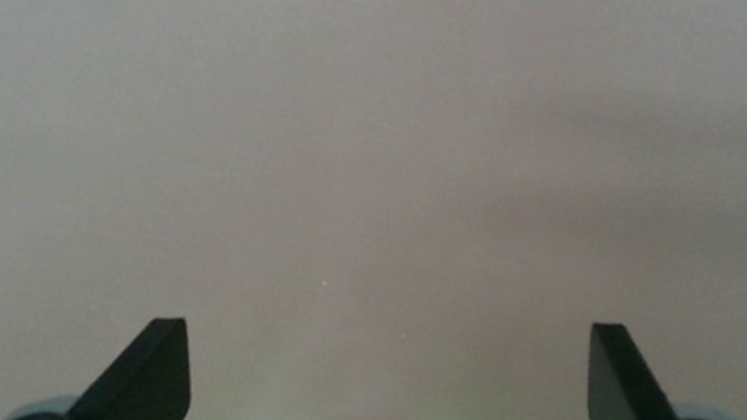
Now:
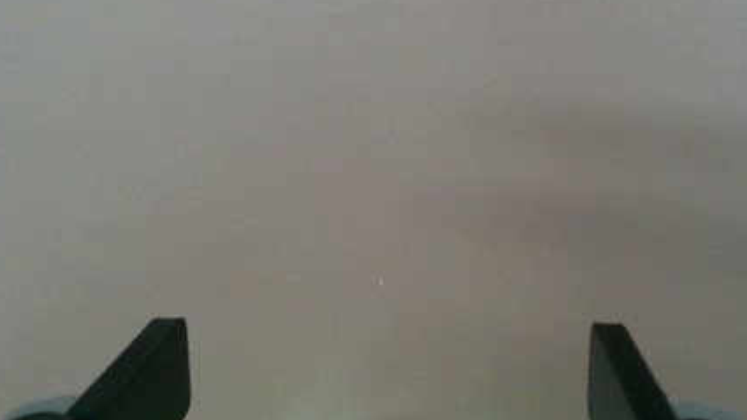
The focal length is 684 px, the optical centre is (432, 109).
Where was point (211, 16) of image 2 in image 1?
[137, 13]
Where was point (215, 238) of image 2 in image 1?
[153, 241]
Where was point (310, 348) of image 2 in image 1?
[256, 353]
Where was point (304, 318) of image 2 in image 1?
[249, 322]
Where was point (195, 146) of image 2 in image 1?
[128, 148]
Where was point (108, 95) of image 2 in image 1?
[35, 98]
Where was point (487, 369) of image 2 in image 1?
[439, 369]
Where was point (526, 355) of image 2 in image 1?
[478, 353]
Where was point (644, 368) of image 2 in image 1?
on the gripper
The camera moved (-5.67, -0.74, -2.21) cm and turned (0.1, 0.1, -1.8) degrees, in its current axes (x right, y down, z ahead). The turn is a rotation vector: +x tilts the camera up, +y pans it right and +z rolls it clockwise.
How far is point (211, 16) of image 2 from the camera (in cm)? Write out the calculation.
Match in image 1: (137, 13)
Lens distortion: small
Corrected for the turn = (137, 13) rotated by (-0.1, -0.1, 1.8) degrees = (139, 5)
Disparity in x = 139 - 211 = -72 px
Pixels from centre = 139 - 432 = -293 px
Depth = (focal length * move right - pixels from centre * move ahead) / disparity = (684 * (-5.67) - (-293) * (-2.21)) / (-72) = (-3878.28 - 647.53) / (-72) = -4525.81 / (-72) = 62.9 cm
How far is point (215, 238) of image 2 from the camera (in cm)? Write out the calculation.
Match in image 1: (153, 241)
Lens distortion: small
Corrected for the turn = (153, 241) rotated by (-0.1, -0.1, 1.8) degrees = (147, 233)
Disparity in x = 147 - 215 = -68 px
Pixels from centre = 147 - 432 = -285 px
Depth = (focal length * move right - pixels from centre * move ahead) / disparity = (684 * (-5.67) - (-285) * (-2.21)) / (-68) = (-3878.28 - 629.85) / (-68) = -4508.13 / (-68) = 66.3 cm
